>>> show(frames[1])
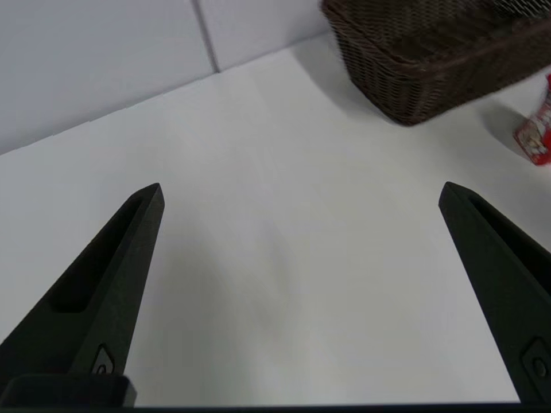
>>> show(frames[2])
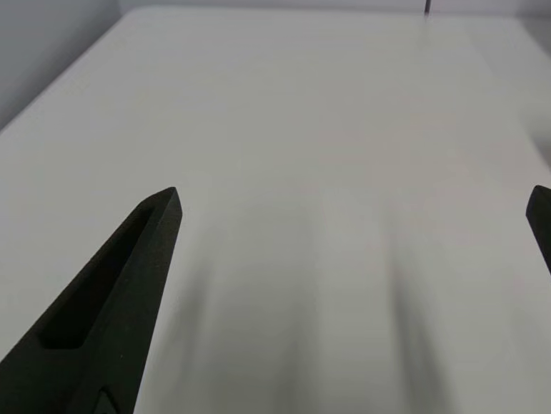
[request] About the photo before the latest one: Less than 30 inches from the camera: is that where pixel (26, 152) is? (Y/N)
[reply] Y.
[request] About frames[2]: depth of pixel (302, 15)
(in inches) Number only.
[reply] 23.3
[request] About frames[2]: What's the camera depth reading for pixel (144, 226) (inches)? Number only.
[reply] 4.2
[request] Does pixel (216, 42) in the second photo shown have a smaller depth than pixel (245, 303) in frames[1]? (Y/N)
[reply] N.
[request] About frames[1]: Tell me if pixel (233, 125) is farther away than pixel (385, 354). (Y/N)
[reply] Y.
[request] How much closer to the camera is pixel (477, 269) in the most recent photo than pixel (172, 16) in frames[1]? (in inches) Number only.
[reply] 9.6
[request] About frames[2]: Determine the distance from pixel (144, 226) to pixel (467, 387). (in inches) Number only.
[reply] 6.2
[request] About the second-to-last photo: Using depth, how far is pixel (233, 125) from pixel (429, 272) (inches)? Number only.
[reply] 11.9
